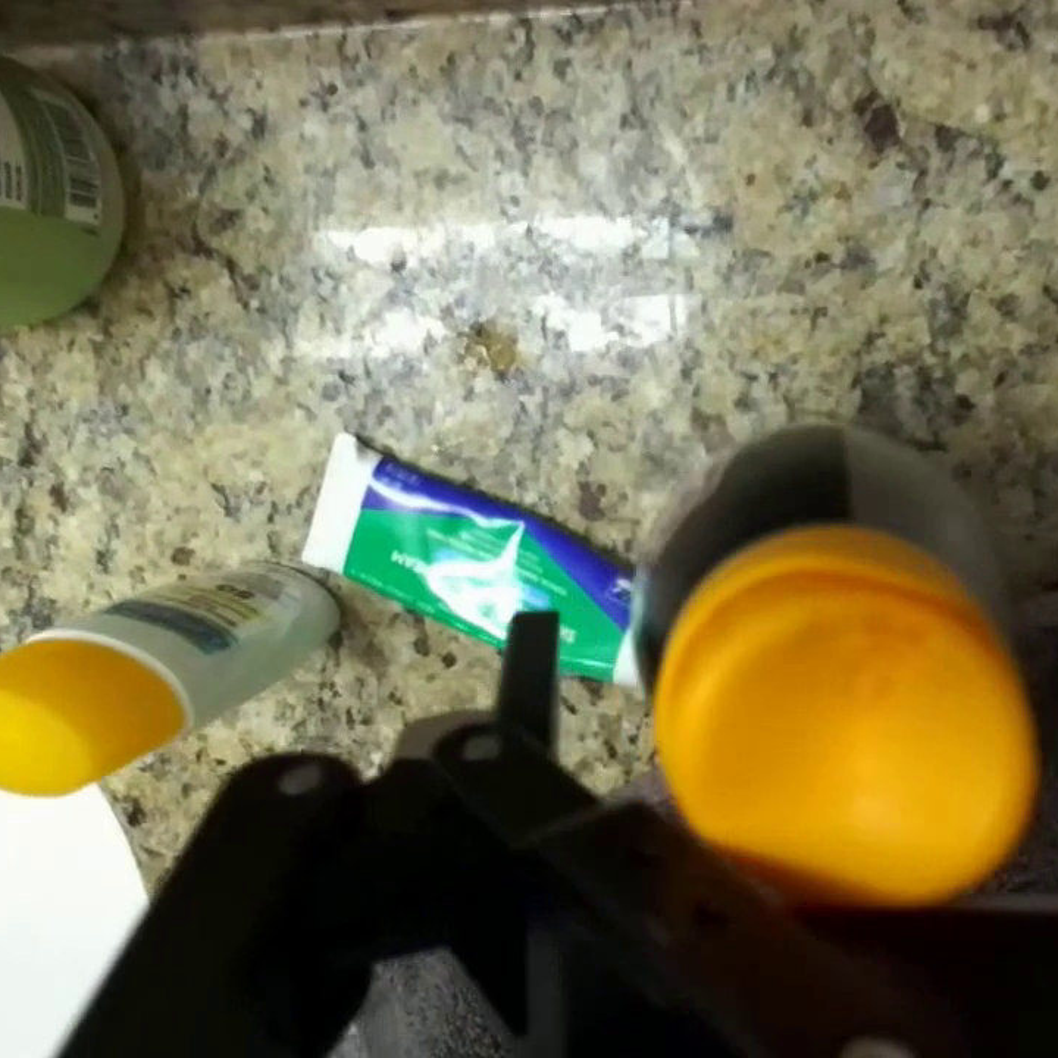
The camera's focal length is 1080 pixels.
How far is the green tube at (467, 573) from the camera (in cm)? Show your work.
Physical size ≈ 3.5 cm
Edges: (446, 625), (499, 501)
Apparent size = sqrt((499 - 446)^2 + (625 - 501)^2) = 135 px
Depth = focal length * physical size / apparent size = 1080 * 3.5 / 135 = 28.0 cm
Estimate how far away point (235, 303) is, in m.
0.281
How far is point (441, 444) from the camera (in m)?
0.280
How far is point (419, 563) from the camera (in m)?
0.276
